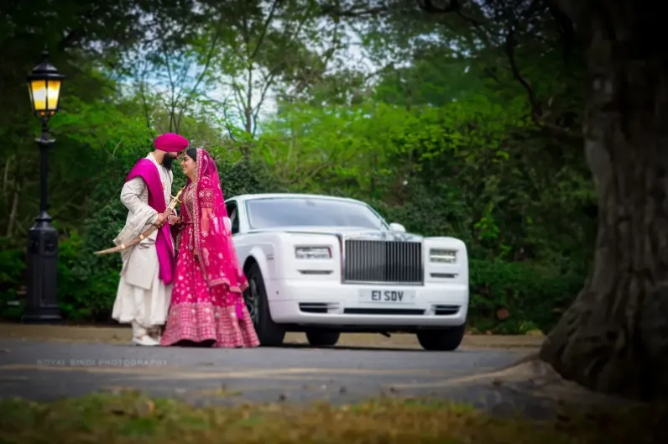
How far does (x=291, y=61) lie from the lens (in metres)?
33.5

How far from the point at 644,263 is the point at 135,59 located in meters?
17.6

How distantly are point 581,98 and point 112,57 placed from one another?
9335 mm

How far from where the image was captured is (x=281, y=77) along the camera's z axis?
3416 centimetres

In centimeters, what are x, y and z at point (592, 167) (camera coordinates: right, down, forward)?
(172, -36, 976)

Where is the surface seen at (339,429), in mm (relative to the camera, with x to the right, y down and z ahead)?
(26, 992, 7047)

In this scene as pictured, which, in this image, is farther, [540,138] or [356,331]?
[540,138]

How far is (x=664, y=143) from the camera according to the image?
9.49 metres

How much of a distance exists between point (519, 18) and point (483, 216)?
4.52 m

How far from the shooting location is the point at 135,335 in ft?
45.9

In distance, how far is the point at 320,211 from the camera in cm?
1630

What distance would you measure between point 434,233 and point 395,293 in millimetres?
9081

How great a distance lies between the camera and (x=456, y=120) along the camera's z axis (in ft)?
91.1

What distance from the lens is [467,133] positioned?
27.7 meters

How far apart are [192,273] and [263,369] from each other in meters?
3.40

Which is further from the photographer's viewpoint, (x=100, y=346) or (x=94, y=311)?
(x=94, y=311)

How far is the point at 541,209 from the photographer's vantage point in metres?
26.4

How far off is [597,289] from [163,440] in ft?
13.1

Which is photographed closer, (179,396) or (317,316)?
(179,396)

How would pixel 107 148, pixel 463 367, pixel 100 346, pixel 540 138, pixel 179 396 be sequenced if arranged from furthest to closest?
pixel 540 138 → pixel 107 148 → pixel 100 346 → pixel 463 367 → pixel 179 396

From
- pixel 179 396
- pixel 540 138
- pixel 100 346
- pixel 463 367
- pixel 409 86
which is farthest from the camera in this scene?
pixel 409 86

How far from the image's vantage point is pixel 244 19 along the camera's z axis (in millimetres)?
29609

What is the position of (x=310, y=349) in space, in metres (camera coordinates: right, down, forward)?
(-0.22, 1.23, 14.14)
